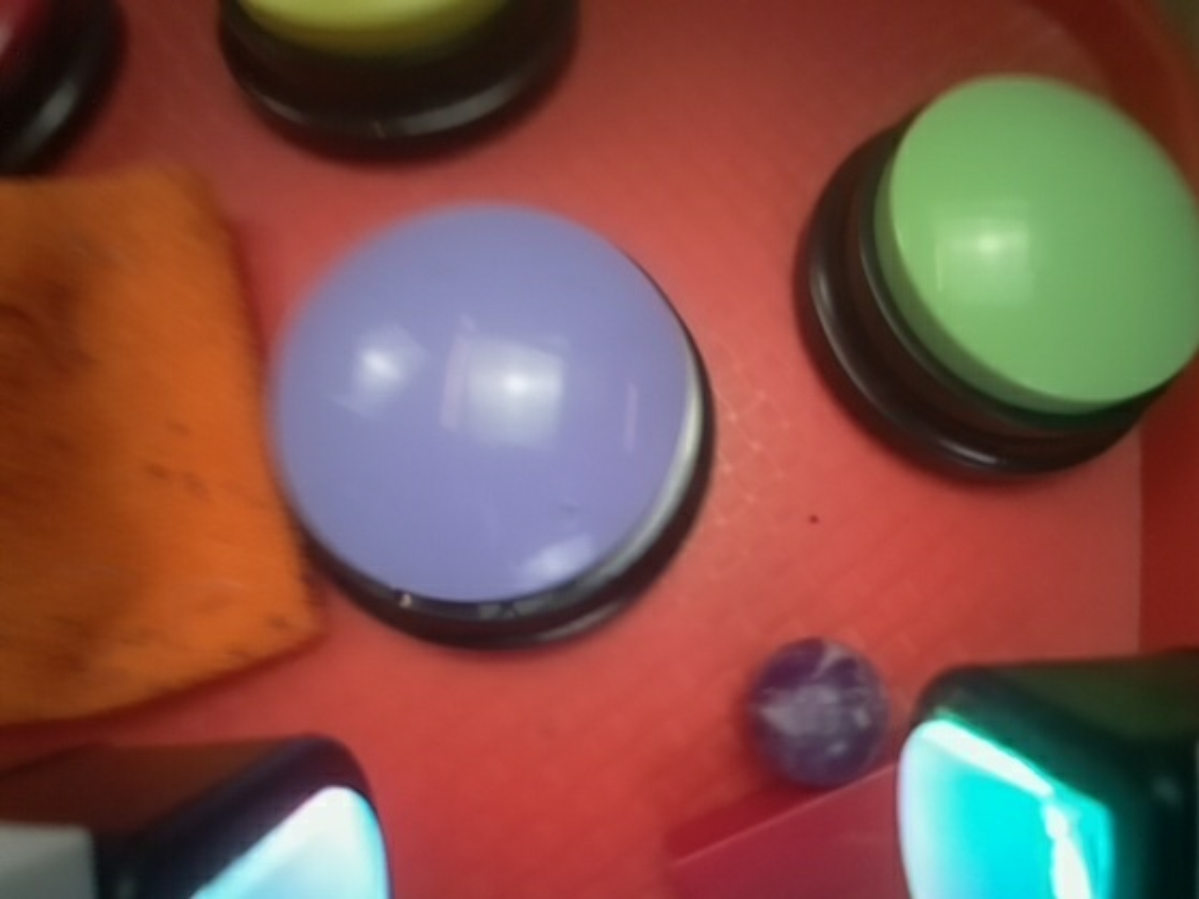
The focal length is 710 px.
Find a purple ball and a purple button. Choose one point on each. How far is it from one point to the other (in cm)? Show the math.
Purple ball: pixel (818, 698), depth ≈ 12.1 cm
Purple button: pixel (494, 395), depth ≈ 11.3 cm
Offset in the image plane ≈ 7.4 cm
Depth offset = 12.1 − 11.3 = 0.8 cm
Total distance = √(offset in the image plane² + depth offset²) = √(7.4² + 0.8²) = 7.4 cm
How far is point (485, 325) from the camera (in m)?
0.115
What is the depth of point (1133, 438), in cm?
15.7
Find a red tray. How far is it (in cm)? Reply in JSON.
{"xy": [537, 773], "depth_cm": 13.7}
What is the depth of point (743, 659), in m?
0.144
